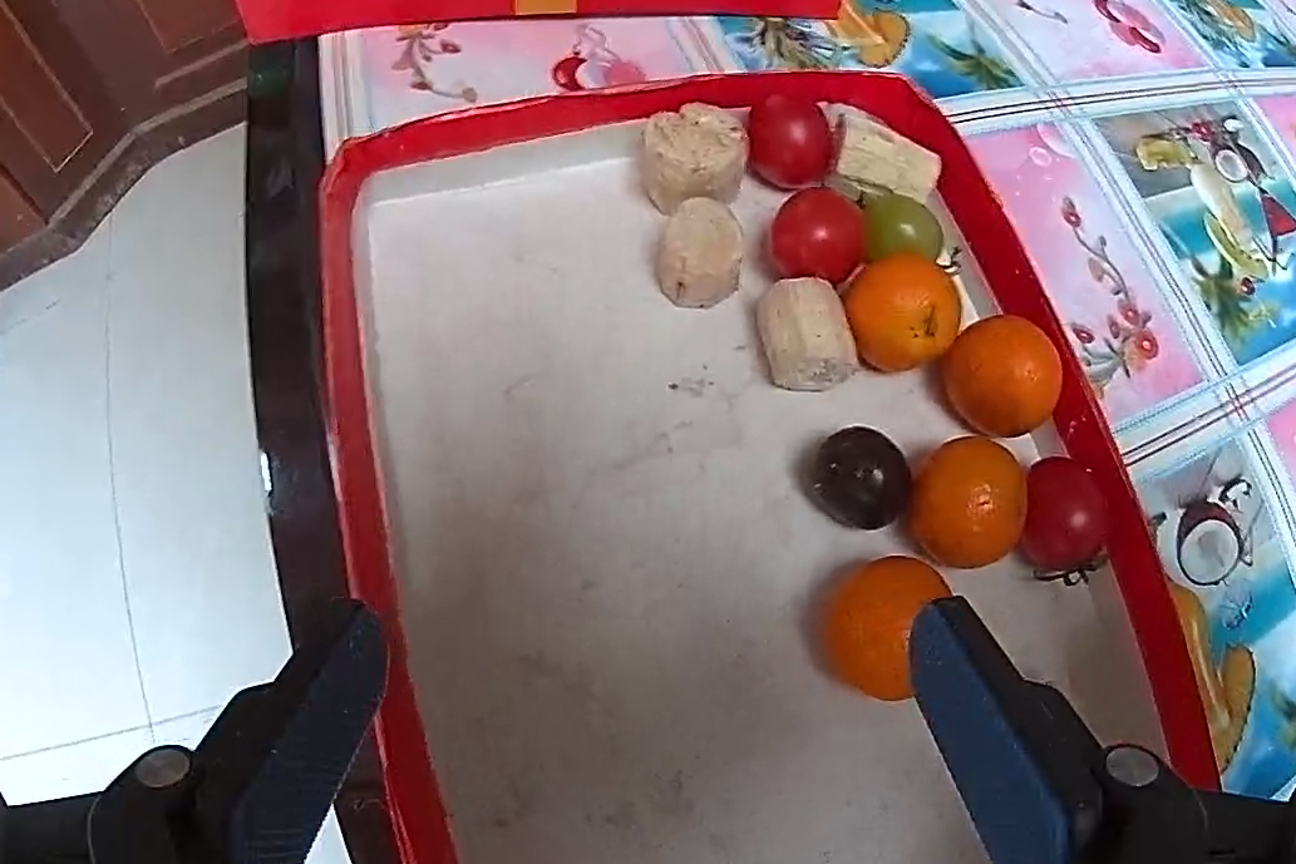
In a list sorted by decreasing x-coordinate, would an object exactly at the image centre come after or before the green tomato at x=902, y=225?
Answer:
after
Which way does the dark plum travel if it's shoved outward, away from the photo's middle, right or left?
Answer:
right
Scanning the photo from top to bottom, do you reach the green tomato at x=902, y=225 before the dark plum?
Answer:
yes
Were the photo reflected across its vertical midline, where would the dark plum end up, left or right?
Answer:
left
